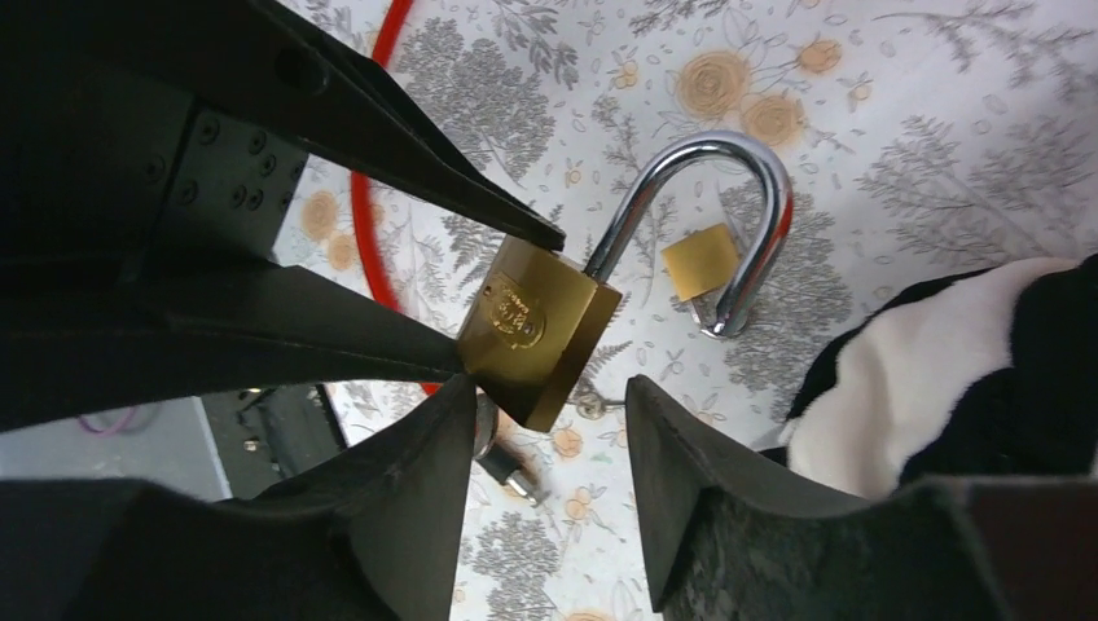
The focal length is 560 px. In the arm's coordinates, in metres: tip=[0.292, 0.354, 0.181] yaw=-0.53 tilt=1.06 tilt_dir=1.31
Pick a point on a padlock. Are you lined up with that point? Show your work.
Padlock: at (543, 309)
Where the gripper would land if lowered straight down: (551, 385)
Offset right in the picture ≈ 0.006 m
Offset up in the picture ≈ 0.018 m
Picture right, in the arm's axes = (cos(yaw), sin(yaw)) = (cos(-0.53), sin(-0.53)) = (0.863, -0.506)
Picture up, in the arm's axes = (-sin(yaw), cos(yaw)) = (0.506, 0.863)
Move = offset right × picture right + offset up × picture up = 0.006 × (0.863, -0.506) + 0.018 × (0.506, 0.863) = (0.014, 0.012) m
New position = tip + move = (0.292, 0.354) + (0.014, 0.012) = (0.306, 0.366) m
Distance to move = √(0.014² + 0.012²) = 0.018 m
Lined up (within 0.02 m)? 0.018 < 0.02, so yes
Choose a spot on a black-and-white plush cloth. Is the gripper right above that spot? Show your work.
Black-and-white plush cloth: at (951, 391)
Where the gripper would land if lowered straight down: (551, 385)
Offset right in the picture ≈ 0.105 m
Offset up in the picture ≈ -0.002 m
Picture right, in the arm's axes = (cos(yaw), sin(yaw)) = (cos(-0.53), sin(-0.53)) = (0.863, -0.506)
Picture up, in the arm's axes = (-sin(yaw), cos(yaw)) = (0.506, 0.863)
Move = offset right × picture right + offset up × picture up = 0.105 × (0.863, -0.506) + (-0.002) × (0.506, 0.863) = (0.090, -0.055) m
New position = tip + move = (0.292, 0.354) + (0.090, -0.055) = (0.382, 0.299) m
Distance to move = √(0.090² + (-0.055)²) = 0.105 m
Lined up (within 0.02 m)? 0.105 ≥ 0.02, so no
